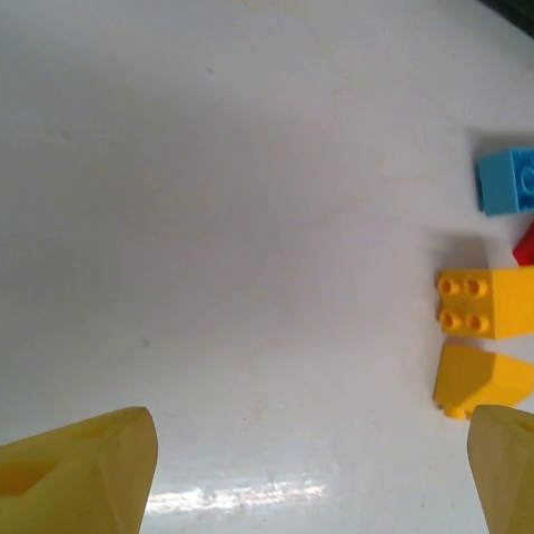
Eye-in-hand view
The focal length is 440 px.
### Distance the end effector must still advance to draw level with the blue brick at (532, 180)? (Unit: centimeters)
15.3

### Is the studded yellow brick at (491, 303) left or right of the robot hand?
right

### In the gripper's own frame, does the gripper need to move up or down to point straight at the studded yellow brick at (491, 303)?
down

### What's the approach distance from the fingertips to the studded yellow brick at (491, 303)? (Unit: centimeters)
9.7

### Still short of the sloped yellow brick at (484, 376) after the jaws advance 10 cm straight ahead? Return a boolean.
false

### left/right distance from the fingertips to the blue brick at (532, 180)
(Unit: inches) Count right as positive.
+4.5

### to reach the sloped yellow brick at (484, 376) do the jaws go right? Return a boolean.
true

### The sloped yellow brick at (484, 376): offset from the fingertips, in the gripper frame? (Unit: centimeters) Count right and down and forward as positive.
(+7.8, +5.6, +8.4)

